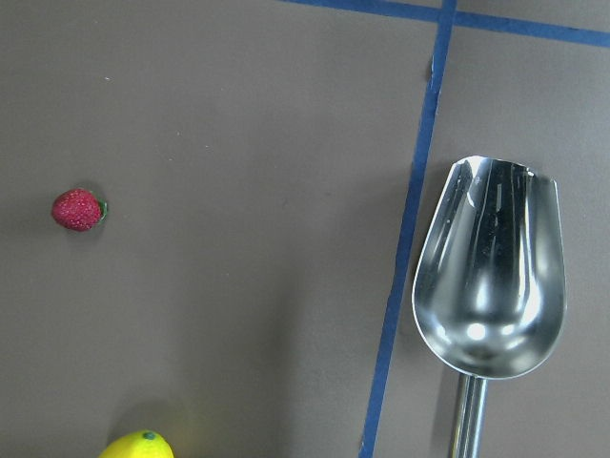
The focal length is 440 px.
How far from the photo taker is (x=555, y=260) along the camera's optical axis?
0.301 m

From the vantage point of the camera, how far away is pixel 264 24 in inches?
12.71

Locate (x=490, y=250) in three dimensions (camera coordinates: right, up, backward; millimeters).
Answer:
(128, -16, -306)

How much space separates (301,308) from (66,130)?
226 mm

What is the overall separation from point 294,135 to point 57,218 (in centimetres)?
18.0

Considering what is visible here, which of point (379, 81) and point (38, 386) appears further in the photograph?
point (38, 386)

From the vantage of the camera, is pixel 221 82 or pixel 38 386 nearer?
pixel 221 82

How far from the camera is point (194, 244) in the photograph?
33.6cm

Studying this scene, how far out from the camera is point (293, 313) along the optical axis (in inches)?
13.16

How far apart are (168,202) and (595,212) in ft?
1.028

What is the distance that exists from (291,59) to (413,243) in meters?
0.162

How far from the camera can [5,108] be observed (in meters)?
0.340

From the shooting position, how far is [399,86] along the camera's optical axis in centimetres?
31.9

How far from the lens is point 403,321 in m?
0.329

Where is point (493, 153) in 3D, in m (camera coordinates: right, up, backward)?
(0.135, 0.054, -0.318)

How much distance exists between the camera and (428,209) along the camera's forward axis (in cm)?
32.3

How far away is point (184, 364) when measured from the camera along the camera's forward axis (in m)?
0.342

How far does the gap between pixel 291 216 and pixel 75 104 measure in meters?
0.185

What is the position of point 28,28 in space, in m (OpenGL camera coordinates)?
(-0.213, 0.152, -0.335)

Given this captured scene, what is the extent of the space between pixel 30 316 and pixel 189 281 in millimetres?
133
